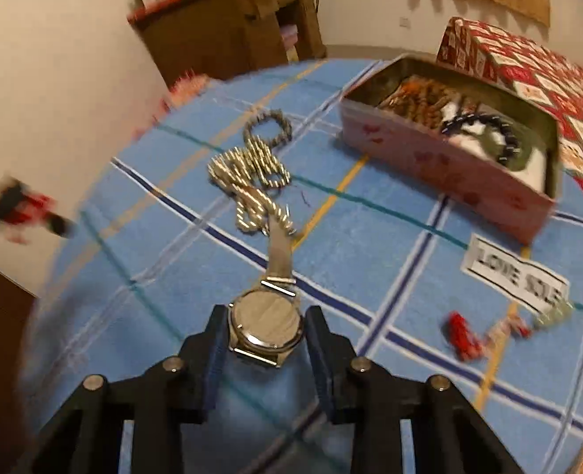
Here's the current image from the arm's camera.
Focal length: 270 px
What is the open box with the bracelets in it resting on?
The blue striped cloth
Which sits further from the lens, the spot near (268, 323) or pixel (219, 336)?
spot near (268, 323)
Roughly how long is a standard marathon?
About 42.2 km
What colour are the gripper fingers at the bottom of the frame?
The gripper fingers are black.
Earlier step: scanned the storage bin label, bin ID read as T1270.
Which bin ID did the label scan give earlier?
The label scan gave bin ID T1270.
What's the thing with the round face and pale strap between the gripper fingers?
It's a wristwatch.
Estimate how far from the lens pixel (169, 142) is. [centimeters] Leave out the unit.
29.7
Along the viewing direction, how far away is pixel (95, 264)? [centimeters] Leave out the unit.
20.4
